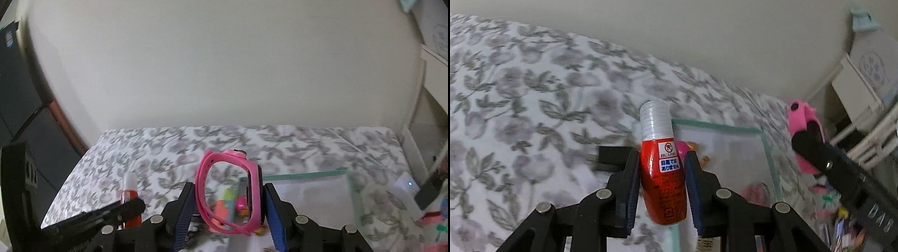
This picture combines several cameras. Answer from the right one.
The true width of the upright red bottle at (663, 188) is twenty-four millimetres.
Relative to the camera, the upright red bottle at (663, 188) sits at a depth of one hundred five millimetres.
